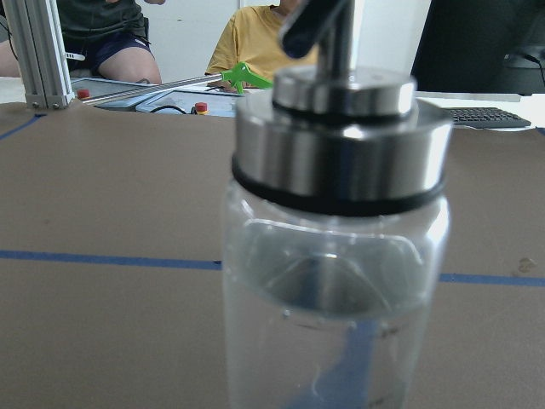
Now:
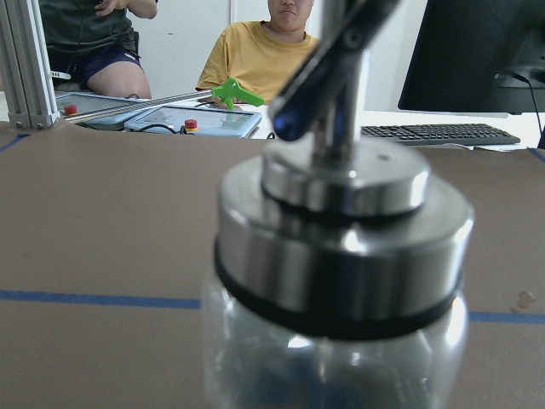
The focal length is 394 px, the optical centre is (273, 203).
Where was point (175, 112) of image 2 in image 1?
[186, 95]
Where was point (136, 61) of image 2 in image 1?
[146, 47]
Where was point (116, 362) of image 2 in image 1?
[135, 313]
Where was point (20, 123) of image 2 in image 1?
[37, 104]
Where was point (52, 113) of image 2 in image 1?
[67, 94]
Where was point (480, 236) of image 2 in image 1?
[485, 208]
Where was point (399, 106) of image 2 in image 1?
hidden
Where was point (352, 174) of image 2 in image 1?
[350, 79]
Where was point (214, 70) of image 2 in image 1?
[223, 55]
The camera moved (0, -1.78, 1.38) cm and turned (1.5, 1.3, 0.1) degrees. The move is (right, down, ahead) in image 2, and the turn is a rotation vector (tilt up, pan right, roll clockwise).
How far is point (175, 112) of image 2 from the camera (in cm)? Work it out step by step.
In image 1: (186, 95)
Lens distortion: small
With the camera's turn undone = (186, 95) rotated by (-1.5, -1.3, -0.1) degrees = (177, 106)
Parallax in y = 106 − 112 = -6 px, too small to triangulate
Depth ≈ 105.2 cm
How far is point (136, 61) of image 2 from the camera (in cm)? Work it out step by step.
In image 1: (146, 47)
Lens distortion: small
With the camera's turn undone = (146, 47) rotated by (-1.5, -1.3, -0.1) degrees = (137, 58)
Parallax in y = 58 − 61 = -3 px, too small to triangulate
Depth ≈ 157.0 cm
